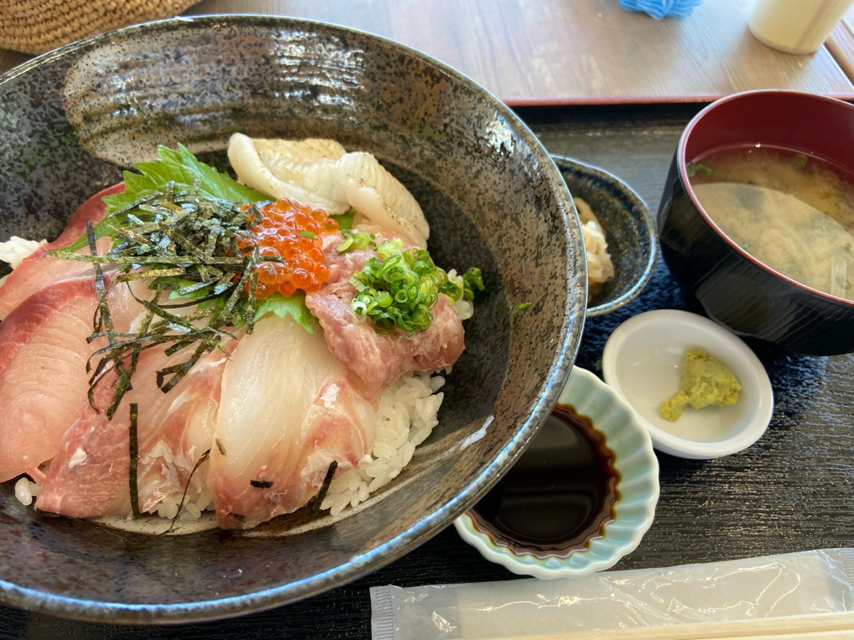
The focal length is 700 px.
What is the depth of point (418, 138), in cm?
28.4
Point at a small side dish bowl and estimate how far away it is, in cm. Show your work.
Position in the image: (628, 486)
Edges: (544, 578), (634, 413)
Size in the image = √((634 - 544)² + (578 - 413)²) = 188 px
Real size ≈ 6.8 cm
Distance = focal length × real size / size in the image = 700 × 6.8 / 188 = 25.3 cm
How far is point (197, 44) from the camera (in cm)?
27.9
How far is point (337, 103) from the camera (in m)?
0.291
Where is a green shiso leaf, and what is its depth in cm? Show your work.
Position in the image: (157, 184)
Edges: (62, 248), (259, 192)
Size in the image = √((259 - 62)² + (248 - 192)²) = 205 px
Real size ≈ 7.7 cm
Distance = focal length × real size / size in the image = 700 × 7.7 / 205 = 26.3 cm
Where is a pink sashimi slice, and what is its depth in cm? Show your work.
Position in the image: (282, 423)
Edges: (247, 526), (315, 329)
Size in the image = √((315 - 247)² + (526 - 329)²) = 208 px
Real size ≈ 6.6 cm
Distance = focal length × real size / size in the image = 700 × 6.6 / 208 = 22.2 cm
